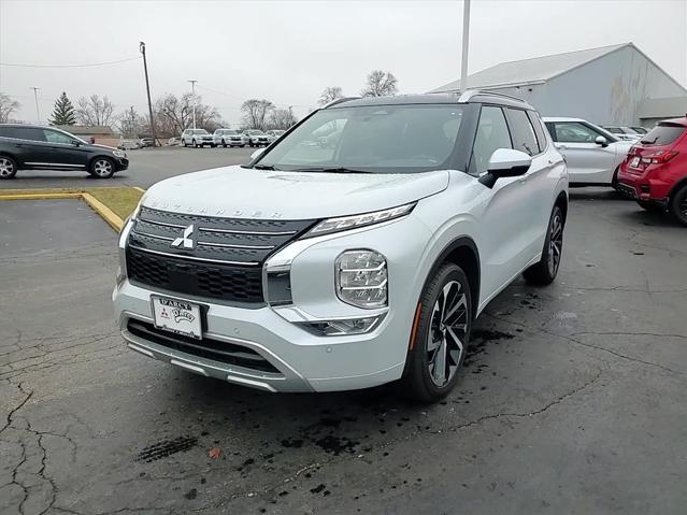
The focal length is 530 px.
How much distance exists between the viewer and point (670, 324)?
14.5 feet

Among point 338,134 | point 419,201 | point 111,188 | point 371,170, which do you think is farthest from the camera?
point 111,188

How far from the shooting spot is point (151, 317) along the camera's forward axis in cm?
279

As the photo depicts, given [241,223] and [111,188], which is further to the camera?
[111,188]

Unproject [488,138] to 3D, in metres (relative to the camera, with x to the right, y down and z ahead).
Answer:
(1.07, -0.88, 3.94)

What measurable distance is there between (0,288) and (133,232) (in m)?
3.34

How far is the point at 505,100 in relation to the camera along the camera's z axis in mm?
4585

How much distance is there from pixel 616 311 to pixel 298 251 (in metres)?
3.55

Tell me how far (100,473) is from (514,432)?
209 centimetres

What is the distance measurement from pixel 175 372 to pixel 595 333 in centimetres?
320

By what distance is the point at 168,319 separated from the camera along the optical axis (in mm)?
2725

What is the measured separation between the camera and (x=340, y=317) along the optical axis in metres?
2.44

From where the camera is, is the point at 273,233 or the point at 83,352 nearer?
the point at 273,233

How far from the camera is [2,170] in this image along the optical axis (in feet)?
50.3

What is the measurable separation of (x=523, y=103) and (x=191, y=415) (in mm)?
4041

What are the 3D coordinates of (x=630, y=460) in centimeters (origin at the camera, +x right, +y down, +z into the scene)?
(140, 99, 260)

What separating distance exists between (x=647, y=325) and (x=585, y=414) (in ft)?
6.00

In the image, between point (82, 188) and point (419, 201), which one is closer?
point (419, 201)

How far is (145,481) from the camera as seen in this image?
2.47 m

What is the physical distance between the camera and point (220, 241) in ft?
8.43

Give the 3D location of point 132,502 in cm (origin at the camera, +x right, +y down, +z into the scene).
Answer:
(-93, 108, 234)

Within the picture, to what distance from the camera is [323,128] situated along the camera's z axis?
427cm

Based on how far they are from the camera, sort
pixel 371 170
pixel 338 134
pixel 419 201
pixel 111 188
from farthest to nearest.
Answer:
pixel 111 188, pixel 338 134, pixel 371 170, pixel 419 201
